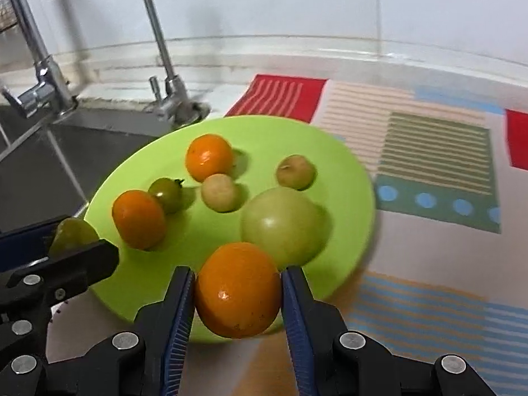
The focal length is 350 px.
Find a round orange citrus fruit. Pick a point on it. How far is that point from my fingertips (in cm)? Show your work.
Where the fingertips would meet: at (240, 277), depth: about 12.9 cm
Round orange citrus fruit: at (209, 154), depth: about 27.1 cm
Forward = object depth - fingertip depth = 27.1 - 12.9 = 14.2 cm
Right of the fingertips: about -2.3 cm
Down from the fingertips: about -5.9 cm
Distance = sqrt(forward^2 + right^2 + down^2) = sqrt(14.2^2 + (-2.3)^2 + (-5.9)^2) = 15.5 cm
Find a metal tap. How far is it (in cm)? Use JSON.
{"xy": [59, 99], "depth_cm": 52.8}
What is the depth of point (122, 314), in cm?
19.2
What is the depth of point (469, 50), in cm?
28.9
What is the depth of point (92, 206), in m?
0.27
